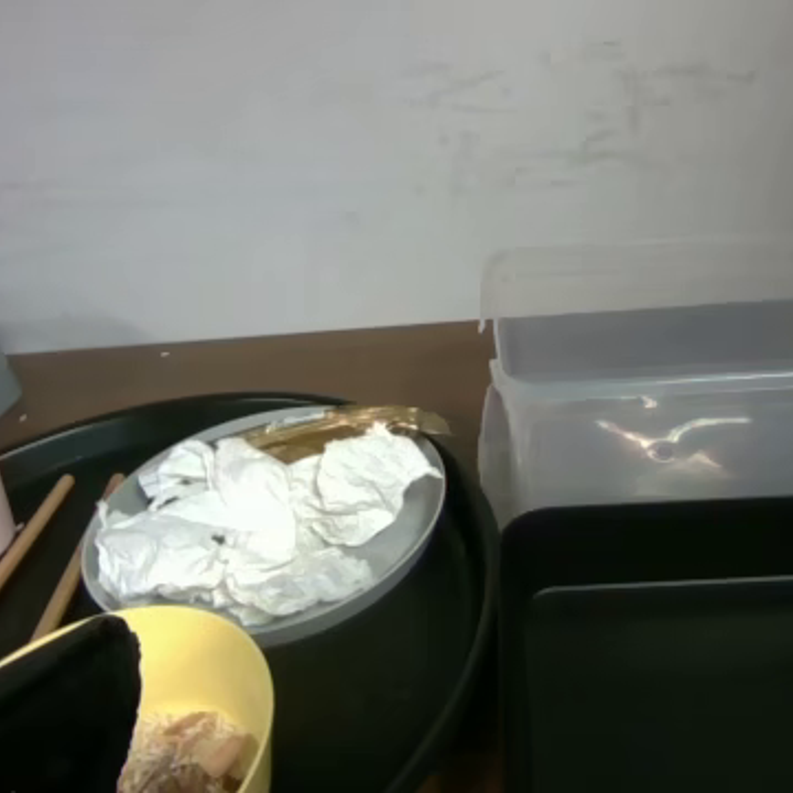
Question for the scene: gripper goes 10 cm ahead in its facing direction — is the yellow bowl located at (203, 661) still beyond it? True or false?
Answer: True.
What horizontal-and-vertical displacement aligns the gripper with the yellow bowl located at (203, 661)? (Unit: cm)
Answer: 10.5 cm to the left / 13.7 cm down.
